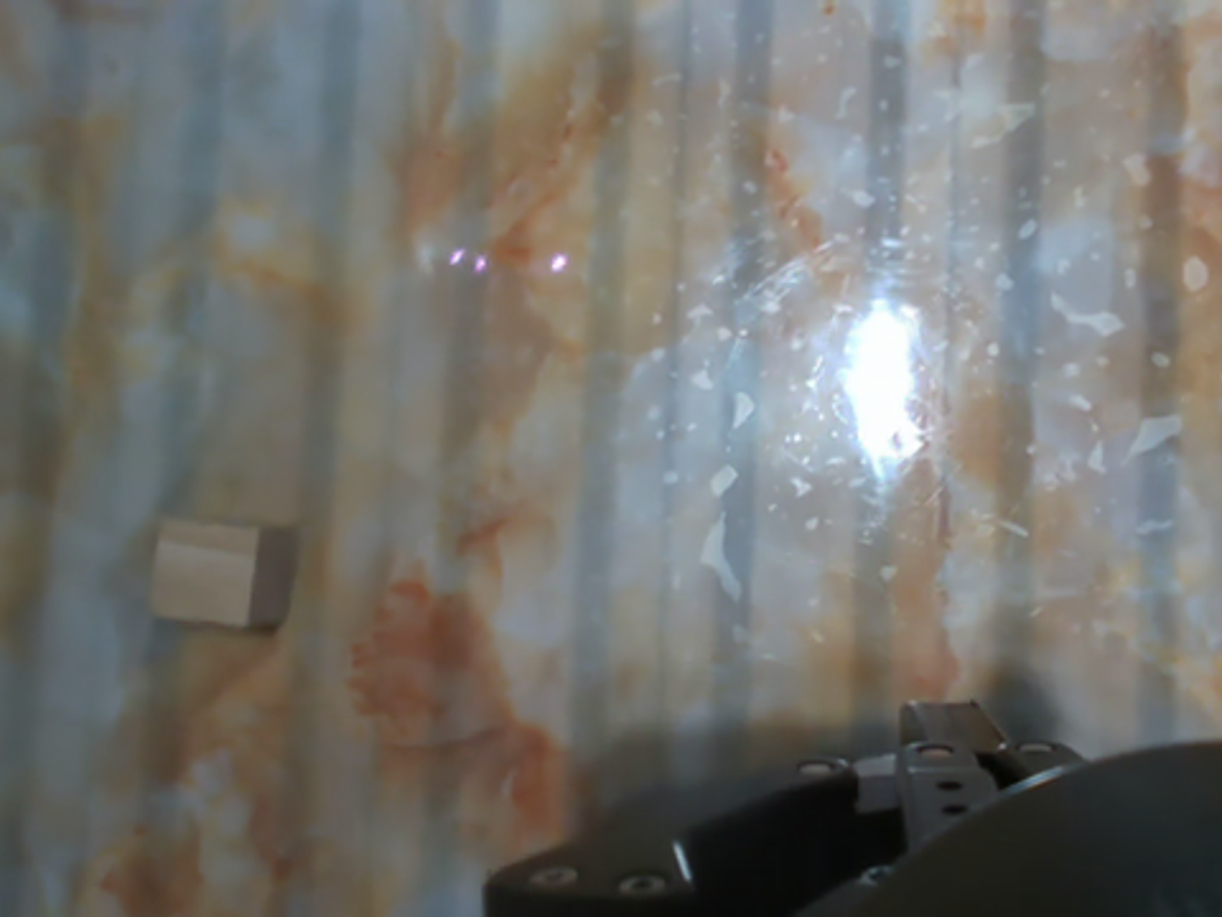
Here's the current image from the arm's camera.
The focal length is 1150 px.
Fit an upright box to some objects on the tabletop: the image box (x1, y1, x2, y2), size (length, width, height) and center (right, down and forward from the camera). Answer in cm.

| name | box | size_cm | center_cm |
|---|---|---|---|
| beige wooden block | [150, 520, 298, 629] | [3.4, 3.0, 3.0] | [-11.5, 3.5, 37.3] |

